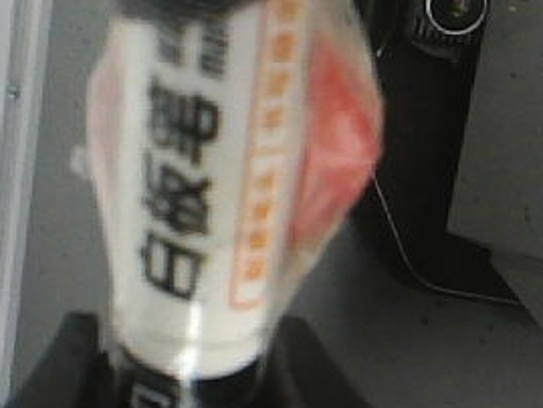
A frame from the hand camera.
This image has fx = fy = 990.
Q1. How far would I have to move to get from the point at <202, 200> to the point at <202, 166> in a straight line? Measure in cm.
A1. 0.3 cm.

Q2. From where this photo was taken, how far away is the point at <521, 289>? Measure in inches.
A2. 35.9 in.

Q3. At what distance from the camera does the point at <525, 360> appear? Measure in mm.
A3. 1102 mm.

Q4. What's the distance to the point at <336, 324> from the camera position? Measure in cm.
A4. 109.3 cm.

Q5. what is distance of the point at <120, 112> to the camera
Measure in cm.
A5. 8.4 cm.

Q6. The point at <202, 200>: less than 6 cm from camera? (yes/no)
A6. No.

